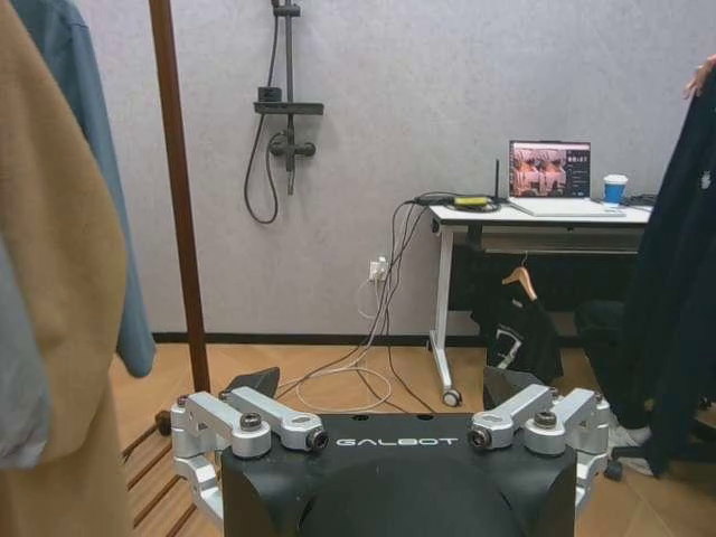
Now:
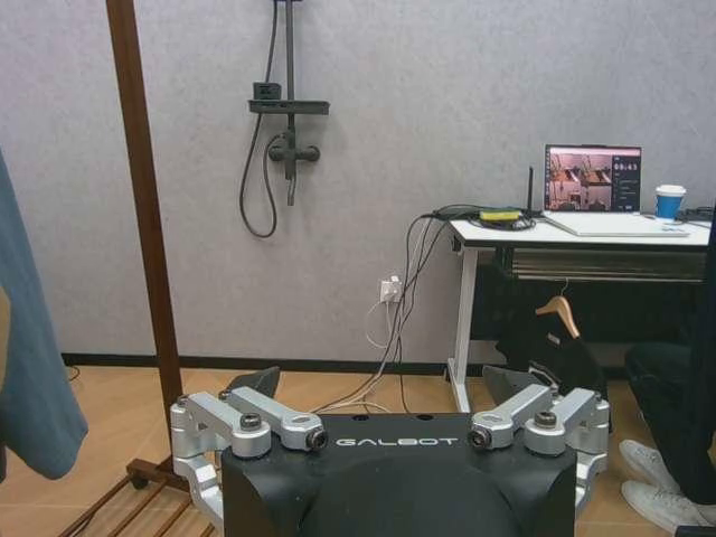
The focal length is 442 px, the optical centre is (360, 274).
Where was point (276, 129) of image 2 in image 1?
[277, 127]
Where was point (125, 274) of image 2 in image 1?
[140, 258]
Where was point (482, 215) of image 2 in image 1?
[456, 200]
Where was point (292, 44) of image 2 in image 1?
[291, 53]
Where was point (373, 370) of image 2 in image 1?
[363, 342]
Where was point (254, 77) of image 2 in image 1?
[258, 82]
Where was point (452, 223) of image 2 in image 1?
[431, 207]
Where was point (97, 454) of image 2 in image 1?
[125, 411]
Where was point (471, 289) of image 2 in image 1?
[448, 264]
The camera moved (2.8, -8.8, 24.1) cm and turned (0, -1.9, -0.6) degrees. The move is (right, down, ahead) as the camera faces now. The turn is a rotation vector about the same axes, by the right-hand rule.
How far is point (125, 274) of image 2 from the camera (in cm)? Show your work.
Match in image 1: (140, 258)
Lens distortion: small
Corrected for the turn = (140, 258) rotated by (0, 1.9, 0.6) degrees = (158, 256)
Disparity in x = 158 - 125 = 33 px
Pixels from centre = 158 - 360 = -202 px
Depth = (focal length * move right - pixels from centre * move ahead) / disparity = (442 * 2.8 - (-202) * 24.1) / 33 = (1237.6 - (-4868.2)) / 33 = 6105.8 / 33 = 185.0 cm
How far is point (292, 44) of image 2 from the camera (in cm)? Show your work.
Match in image 1: (291, 53)
Lens distortion: small
Corrected for the turn = (291, 53) rotated by (0, 1.9, 0.6) degrees = (308, 53)
Disparity in x = 308 - 292 = 16 px
Pixels from centre = 308 - 360 = -52 px
Depth = (focal length * move right - pixels from centre * move ahead) / disparity = (442 * 2.8 - (-52) * 24.1) / 16 = (1237.6 - (-1253.2)) / 16 = 2490.8 / 16 = 155.7 cm
